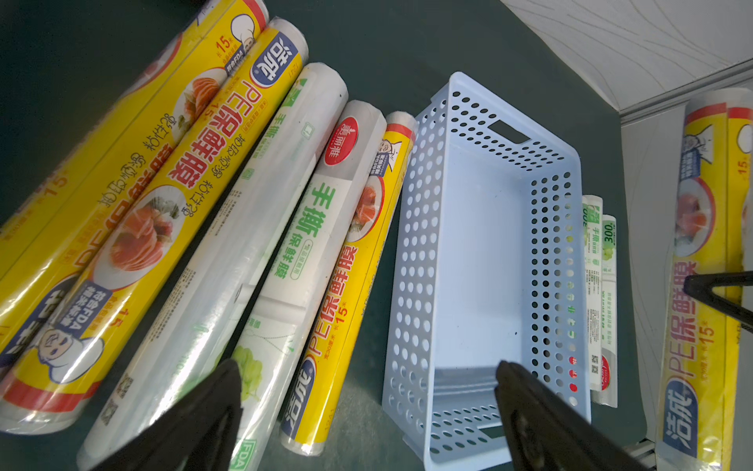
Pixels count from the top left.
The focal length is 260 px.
Panning which way, right or left, would carry the yellow-labelled cylindrical plastic-wrap roll at (x=135, y=228) out of view before it ever reaches the centre?
[a] right [b] left
a
To drag the yellow-labelled cylindrical plastic-wrap roll at (x=135, y=228) away from the centre of the photo, which way should it be pulled, left or right?
[a] left [b] right
a
